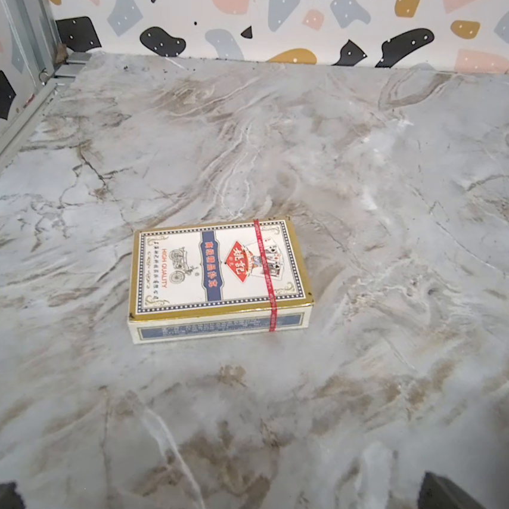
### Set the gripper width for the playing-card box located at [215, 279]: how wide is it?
around 6.0cm

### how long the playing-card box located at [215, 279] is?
around 8.9cm

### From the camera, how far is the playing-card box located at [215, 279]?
around 20.5cm

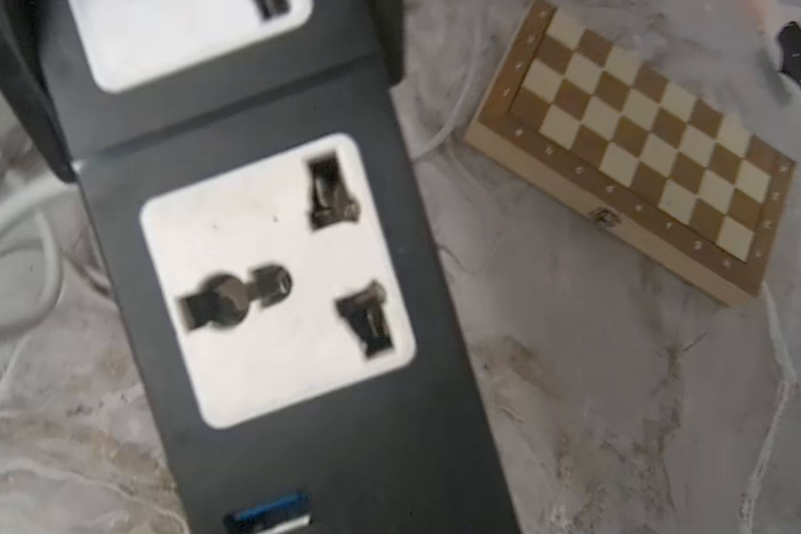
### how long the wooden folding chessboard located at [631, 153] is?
around 24.1cm

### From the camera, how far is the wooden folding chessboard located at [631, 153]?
around 49.5cm

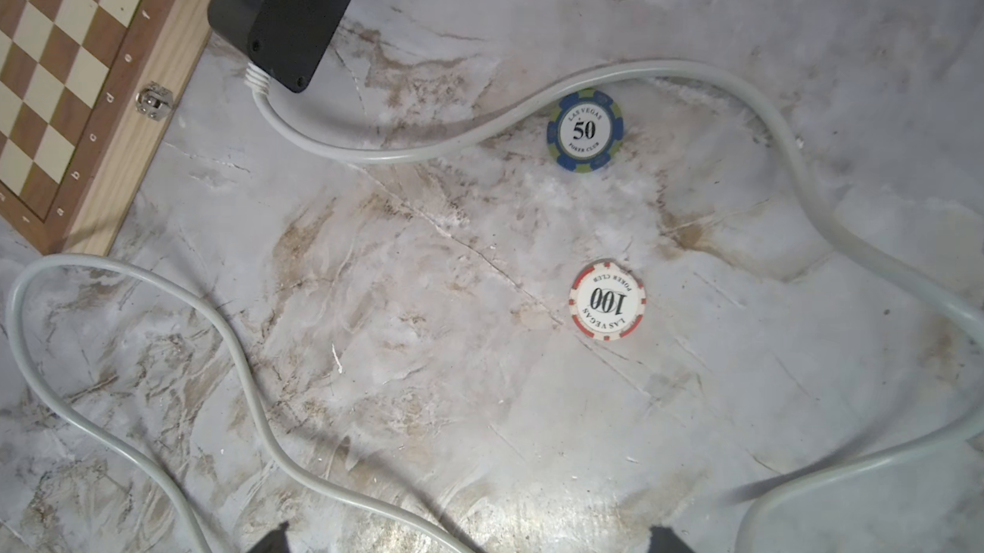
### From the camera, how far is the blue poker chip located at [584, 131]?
around 21.5cm

